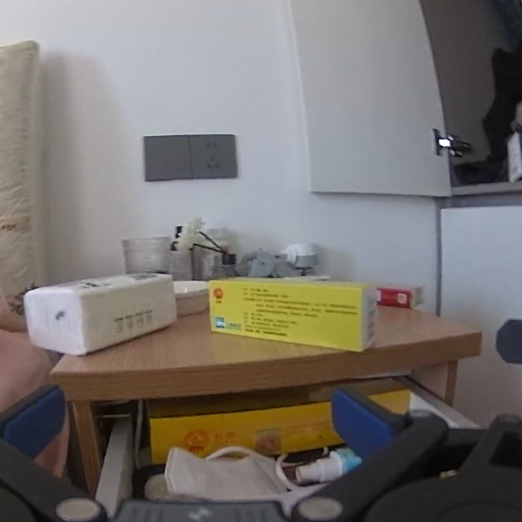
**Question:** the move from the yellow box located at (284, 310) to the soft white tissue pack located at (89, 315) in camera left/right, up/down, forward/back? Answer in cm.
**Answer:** 16.5 centimetres to the left, 0.4 centimetres down, 1.4 centimetres back.

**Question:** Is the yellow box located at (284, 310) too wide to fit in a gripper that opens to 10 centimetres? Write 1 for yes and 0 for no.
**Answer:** 0

